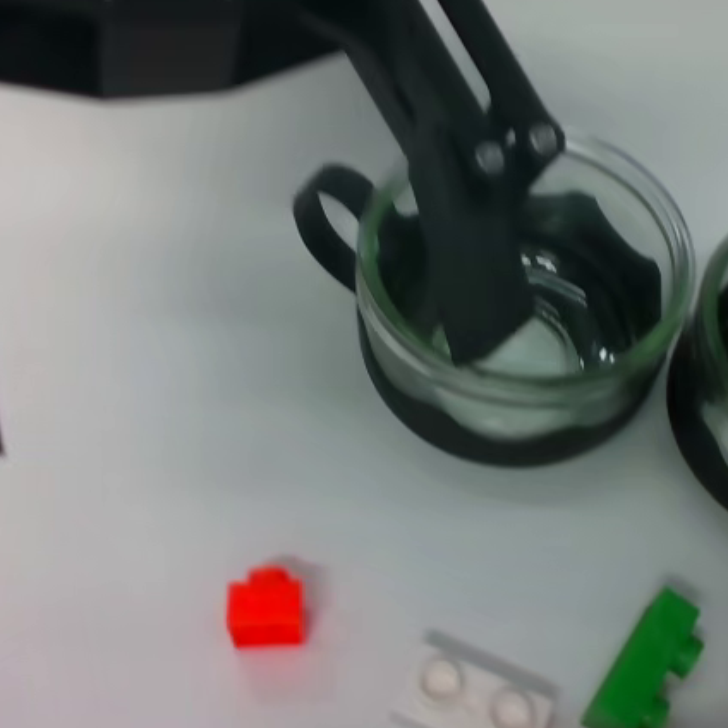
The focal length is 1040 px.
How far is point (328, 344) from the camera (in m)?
0.269
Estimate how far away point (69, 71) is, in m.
0.157
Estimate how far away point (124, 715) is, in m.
0.218
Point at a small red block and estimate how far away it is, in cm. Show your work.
Pixel: (266, 615)
Edge pixels: (226, 608), (303, 604)
Span in pixels = √((303 − 226)² + (608 − 604)²) = 77 px
True span ≈ 1.6 cm
Distance = focal length × true span ÷ span in pixels = 1040 × 1.6 ÷ 77 = 21.6 cm
